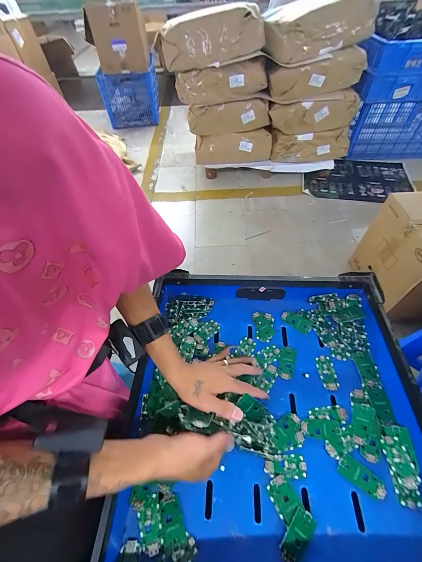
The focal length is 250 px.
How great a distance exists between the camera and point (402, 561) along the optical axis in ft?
1.075

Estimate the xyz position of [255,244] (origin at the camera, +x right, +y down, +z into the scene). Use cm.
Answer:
(24.8, -20.1, 135.6)

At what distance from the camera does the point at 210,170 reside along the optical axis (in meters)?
1.770

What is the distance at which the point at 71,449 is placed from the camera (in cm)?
27.1

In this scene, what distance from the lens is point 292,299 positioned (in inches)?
22.32

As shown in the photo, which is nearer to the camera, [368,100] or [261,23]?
[261,23]

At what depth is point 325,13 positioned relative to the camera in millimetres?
1223

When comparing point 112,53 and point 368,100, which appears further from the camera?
point 112,53

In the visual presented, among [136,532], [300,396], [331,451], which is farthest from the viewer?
[300,396]

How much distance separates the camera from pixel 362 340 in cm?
49.5

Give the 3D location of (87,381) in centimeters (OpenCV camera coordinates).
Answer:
(-19.0, 15.5, 37.8)

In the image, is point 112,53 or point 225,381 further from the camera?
point 112,53

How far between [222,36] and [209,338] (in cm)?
157.0

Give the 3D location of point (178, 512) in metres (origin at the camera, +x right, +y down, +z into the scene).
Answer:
(-0.048, 0.341, 0.362)

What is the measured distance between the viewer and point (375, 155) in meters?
1.931

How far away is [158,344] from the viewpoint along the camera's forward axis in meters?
0.404

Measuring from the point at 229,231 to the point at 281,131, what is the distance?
2.513 ft

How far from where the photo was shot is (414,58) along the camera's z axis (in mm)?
1381

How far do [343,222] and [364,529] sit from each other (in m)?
1.436

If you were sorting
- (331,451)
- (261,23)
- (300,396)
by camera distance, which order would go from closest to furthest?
1. (331,451)
2. (300,396)
3. (261,23)

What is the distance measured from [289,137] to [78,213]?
174.8 cm

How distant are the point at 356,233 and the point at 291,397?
48.85 inches

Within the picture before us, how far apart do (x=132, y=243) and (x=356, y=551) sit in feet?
1.659
